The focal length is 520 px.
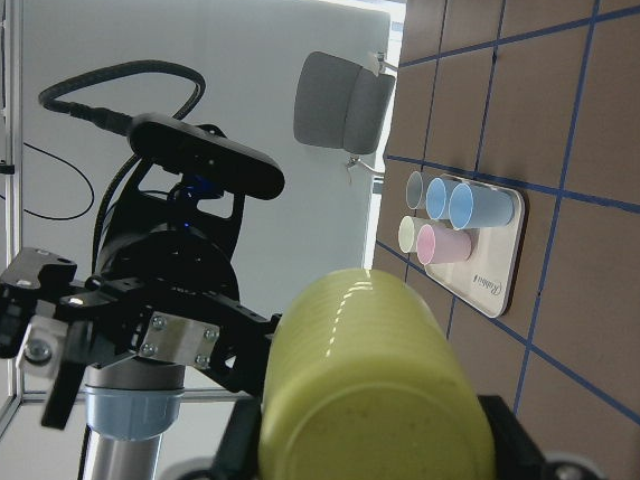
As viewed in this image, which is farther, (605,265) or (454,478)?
(605,265)

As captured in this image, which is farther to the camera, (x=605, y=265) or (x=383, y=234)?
(x=383, y=234)

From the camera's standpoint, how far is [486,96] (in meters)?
0.954

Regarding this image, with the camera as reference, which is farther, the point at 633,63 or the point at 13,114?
the point at 13,114

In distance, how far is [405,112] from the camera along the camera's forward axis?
4.303 ft

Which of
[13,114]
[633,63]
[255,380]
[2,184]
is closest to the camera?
[255,380]

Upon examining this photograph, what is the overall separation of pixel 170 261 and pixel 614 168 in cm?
59.9

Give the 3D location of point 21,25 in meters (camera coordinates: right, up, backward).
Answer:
(-0.726, 0.523, -1.270)

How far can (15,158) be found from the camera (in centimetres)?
136.1

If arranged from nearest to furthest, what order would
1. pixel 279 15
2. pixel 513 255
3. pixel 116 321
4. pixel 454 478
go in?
pixel 454 478 → pixel 116 321 → pixel 513 255 → pixel 279 15

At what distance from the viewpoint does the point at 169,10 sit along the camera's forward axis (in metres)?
2.061

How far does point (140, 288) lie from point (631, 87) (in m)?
0.648

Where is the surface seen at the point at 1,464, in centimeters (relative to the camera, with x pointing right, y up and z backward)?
(-80.6, -57.0, -132.8)

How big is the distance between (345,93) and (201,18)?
665 millimetres

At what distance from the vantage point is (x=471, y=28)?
1.016m

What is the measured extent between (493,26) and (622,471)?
745 mm

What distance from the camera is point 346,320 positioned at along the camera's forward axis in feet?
0.467

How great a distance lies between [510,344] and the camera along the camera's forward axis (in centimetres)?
84.6

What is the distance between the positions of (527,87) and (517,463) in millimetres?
830

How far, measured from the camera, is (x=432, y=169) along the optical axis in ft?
3.772

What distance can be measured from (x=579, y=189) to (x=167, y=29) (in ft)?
6.036

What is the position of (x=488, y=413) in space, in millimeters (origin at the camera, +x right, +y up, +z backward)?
(45, -47, -140)

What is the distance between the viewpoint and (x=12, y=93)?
1309 mm
